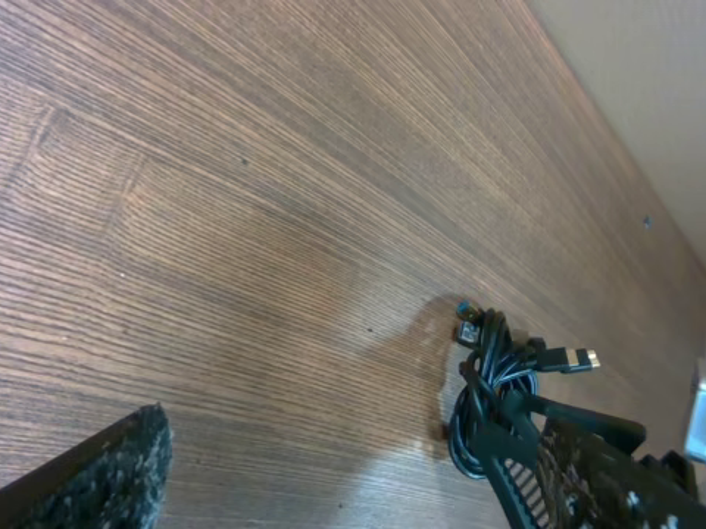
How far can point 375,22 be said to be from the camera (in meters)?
0.295

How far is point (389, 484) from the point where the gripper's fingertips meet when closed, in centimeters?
24.1

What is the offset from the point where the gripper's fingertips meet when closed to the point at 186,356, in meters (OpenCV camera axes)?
(-0.078, 0.009, 0.127)

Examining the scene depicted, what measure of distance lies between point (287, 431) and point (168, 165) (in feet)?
0.490

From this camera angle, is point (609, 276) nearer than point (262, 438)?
No

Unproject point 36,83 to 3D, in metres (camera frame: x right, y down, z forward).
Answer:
(-0.121, -0.070, 0.183)

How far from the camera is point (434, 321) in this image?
1.098 feet

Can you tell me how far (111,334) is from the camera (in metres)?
0.201

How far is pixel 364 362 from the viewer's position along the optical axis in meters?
0.293

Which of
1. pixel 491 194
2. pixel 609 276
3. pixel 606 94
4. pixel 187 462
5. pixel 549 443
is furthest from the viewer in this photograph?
pixel 609 276

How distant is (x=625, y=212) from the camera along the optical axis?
1.819ft

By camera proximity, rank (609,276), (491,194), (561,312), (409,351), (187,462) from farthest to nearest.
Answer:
1. (609,276)
2. (561,312)
3. (491,194)
4. (409,351)
5. (187,462)

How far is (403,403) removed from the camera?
12.44 inches

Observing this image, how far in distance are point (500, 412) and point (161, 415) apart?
0.857 feet

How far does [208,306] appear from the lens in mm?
229

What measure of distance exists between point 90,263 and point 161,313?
0.119 ft

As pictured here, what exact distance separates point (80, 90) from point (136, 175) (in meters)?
0.039

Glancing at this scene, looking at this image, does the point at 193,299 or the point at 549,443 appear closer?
the point at 549,443

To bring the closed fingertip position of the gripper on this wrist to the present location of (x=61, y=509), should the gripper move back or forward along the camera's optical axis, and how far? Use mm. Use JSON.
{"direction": "back", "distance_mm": 33}

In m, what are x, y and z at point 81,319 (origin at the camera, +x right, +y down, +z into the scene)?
(-0.110, 0.022, 0.194)

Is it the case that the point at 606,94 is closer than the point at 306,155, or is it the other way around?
the point at 306,155

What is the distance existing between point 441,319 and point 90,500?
29.1cm

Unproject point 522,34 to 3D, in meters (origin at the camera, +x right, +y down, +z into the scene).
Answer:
(0.145, -0.197, 0.403)

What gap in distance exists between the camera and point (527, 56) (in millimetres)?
410

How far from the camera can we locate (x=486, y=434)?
10.14 inches

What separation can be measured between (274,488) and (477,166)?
26.4 cm

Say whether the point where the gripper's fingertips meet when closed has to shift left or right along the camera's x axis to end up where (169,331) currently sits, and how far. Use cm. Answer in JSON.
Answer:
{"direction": "left", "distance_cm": 8.4}
